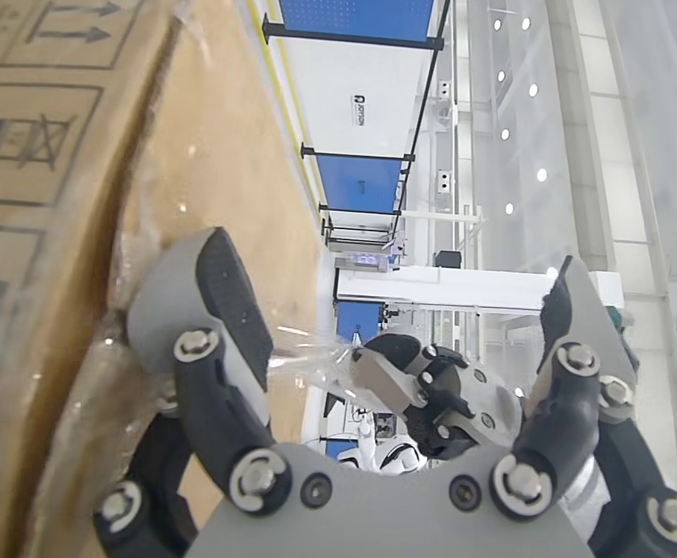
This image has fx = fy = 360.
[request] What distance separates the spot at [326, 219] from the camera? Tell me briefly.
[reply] Somewhere near 5.34 m.
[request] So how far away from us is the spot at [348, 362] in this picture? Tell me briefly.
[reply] Around 0.25 m.
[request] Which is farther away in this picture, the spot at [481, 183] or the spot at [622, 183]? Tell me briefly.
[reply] Probably the spot at [481, 183].
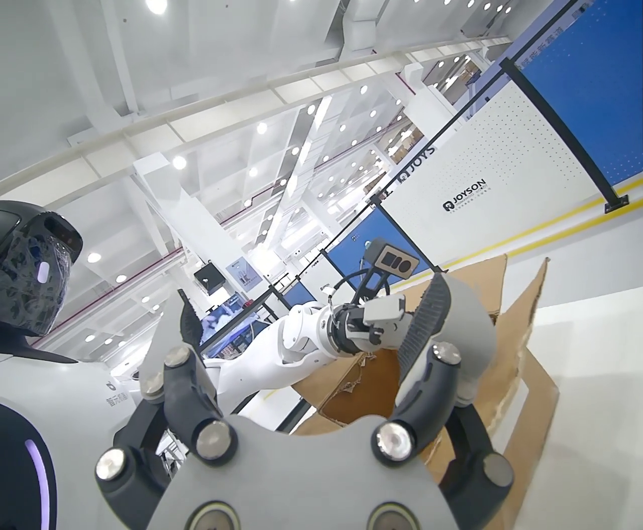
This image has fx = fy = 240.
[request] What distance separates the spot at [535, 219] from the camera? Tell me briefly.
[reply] Somewhere near 1.81 m.
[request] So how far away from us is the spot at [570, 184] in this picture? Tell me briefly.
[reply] Around 1.52 m.
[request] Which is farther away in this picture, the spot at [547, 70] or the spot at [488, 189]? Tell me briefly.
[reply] Probably the spot at [488, 189].
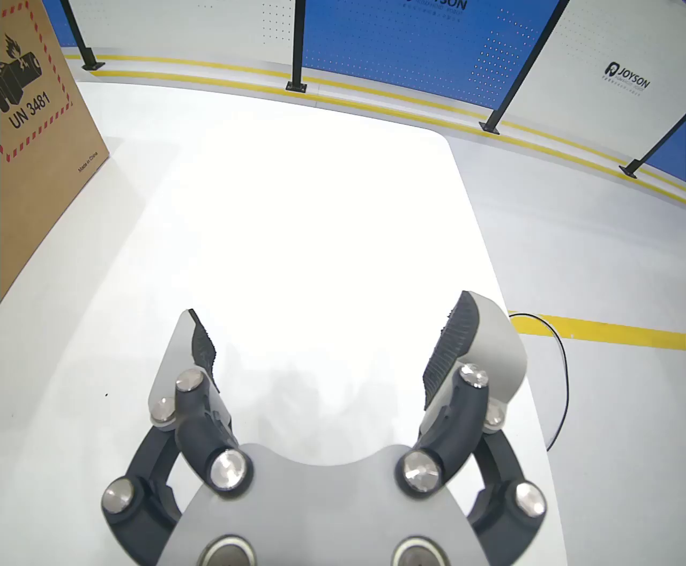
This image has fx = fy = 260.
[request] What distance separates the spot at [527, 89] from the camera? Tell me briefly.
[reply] Somewhere near 1.65 m.
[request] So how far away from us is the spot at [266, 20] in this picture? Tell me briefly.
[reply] Around 1.47 m.
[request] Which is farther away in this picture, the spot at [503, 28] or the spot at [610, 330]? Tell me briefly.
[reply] Probably the spot at [503, 28].
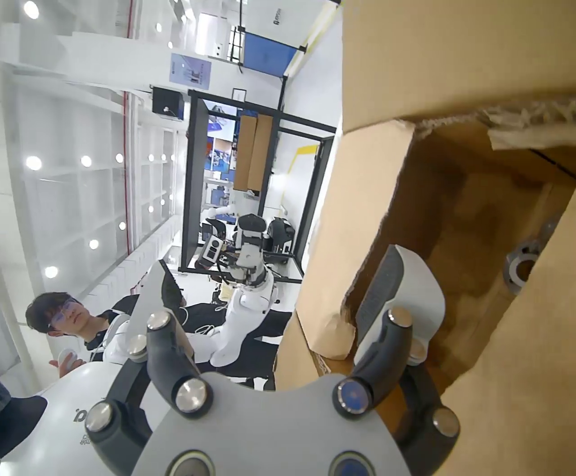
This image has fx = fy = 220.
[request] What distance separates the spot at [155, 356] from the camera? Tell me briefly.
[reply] Somewhere near 0.07 m.
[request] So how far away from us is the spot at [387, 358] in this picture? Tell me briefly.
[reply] Around 0.07 m.
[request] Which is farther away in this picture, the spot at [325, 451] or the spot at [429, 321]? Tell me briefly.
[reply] Probably the spot at [429, 321].
